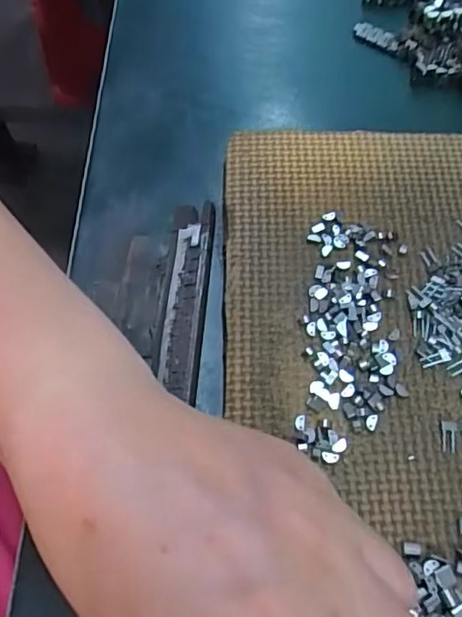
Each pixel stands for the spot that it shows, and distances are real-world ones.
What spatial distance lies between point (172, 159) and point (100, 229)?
0.188 ft

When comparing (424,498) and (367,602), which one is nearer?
(367,602)

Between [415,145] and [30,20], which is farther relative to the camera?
[30,20]

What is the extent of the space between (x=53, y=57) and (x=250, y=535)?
4.376 ft

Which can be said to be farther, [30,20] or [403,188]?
[30,20]

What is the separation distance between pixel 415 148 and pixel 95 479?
23.4 centimetres

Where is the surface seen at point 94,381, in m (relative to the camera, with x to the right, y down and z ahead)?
(-0.042, 0.023, 0.179)

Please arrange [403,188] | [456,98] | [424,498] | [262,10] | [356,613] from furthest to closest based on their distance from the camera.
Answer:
[262,10]
[456,98]
[403,188]
[424,498]
[356,613]

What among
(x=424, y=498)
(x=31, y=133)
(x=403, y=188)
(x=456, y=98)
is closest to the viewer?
(x=424, y=498)

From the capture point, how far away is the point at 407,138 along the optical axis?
0.301m

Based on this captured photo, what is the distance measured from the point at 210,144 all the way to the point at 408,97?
11.8cm

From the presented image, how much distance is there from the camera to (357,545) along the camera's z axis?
0.166m

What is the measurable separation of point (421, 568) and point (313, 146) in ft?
0.654

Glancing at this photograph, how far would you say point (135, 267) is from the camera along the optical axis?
274 mm

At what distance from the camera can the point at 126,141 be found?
30.9 centimetres

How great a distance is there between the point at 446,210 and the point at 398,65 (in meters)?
0.108

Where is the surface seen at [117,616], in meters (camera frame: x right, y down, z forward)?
(-0.029, 0.078, 0.147)

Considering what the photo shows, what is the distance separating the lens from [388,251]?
268mm

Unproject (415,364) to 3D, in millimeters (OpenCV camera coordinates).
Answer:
(80, 24, 248)

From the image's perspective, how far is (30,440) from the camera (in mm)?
167

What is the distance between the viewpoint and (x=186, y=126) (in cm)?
31.6

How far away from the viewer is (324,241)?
0.269 metres

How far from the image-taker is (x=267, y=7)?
0.359 metres
